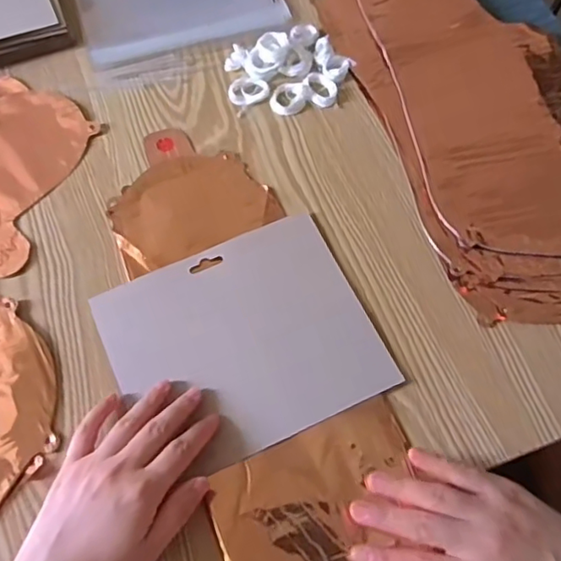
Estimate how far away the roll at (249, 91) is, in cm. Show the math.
Endpoints: (228, 91), (270, 91)
Real span ≈ 3.9 cm
Span in pixels = 270 - 228 = 42 px
Focal length ≈ 570 px
Depth = focal length · real span / span in pixels = 570 · 3.9 / 42 = 52.9 cm
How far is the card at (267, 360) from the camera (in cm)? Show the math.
Endpoints: (122, 394), (351, 290)
Real span ≈ 19.3 cm
Span in pixels = √((351 - 122)² + (394 - 290)²) = 252 px
Depth = focal length · real span / span in pixels = 570 · 19.3 / 252 = 43.7 cm
